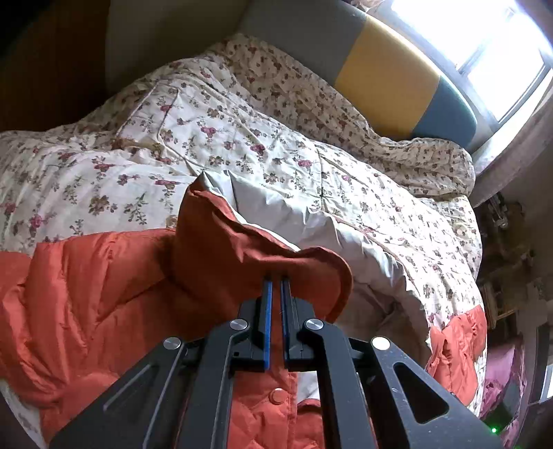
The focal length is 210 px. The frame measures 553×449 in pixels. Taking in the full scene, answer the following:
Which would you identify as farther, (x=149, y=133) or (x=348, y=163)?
(x=348, y=163)

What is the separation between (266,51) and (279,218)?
25.24 inches

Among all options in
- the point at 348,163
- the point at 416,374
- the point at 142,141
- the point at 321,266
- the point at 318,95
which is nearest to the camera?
the point at 416,374

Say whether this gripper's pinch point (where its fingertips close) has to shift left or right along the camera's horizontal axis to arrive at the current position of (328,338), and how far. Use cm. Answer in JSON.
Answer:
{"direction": "right", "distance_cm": 1.8}

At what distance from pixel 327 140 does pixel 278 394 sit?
73.9 centimetres

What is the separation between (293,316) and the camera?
0.267 feet

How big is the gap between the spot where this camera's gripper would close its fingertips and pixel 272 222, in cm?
5.7

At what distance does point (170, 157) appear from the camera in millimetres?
301

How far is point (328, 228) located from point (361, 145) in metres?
0.626

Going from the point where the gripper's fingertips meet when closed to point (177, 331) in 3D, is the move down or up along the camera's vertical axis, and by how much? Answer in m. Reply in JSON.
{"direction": "down", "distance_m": 0.044}

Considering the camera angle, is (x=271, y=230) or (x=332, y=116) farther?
(x=332, y=116)

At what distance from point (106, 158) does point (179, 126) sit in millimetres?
146

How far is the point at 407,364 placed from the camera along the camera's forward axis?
1.95 inches

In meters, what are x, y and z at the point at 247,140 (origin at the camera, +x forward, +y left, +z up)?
(0.382, 0.055, 0.174)

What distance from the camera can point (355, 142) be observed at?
0.664 meters

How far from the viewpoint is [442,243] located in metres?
0.504

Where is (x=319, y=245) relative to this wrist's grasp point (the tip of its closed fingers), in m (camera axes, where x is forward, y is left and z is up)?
(0.055, -0.039, 0.021)

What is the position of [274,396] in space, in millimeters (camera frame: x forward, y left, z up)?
(146, 1, -146)

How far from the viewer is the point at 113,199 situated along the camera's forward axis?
0.186 meters

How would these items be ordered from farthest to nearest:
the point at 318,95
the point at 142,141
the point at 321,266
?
the point at 318,95 > the point at 142,141 > the point at 321,266

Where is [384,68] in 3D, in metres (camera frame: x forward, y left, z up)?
(0.502, -0.374, 0.558)

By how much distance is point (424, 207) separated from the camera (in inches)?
22.53

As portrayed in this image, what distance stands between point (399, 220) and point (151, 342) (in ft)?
1.770

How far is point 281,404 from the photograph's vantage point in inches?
5.68

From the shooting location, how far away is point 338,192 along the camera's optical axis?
1.292ft

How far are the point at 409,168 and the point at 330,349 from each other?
3.108 ft

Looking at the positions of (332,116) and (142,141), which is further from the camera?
(332,116)
